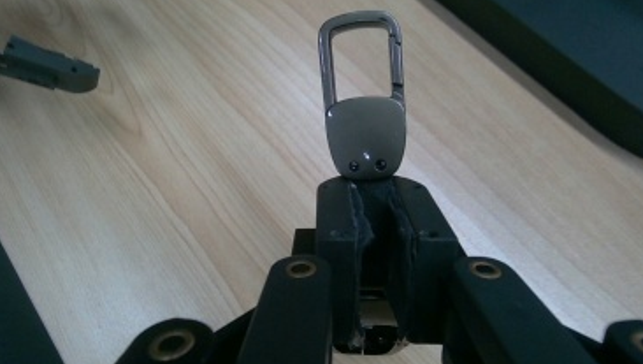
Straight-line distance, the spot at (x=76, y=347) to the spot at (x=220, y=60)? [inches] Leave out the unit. 7.2
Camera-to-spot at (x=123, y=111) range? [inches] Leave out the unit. 9.7
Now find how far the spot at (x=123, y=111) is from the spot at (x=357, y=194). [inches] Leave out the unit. 8.0
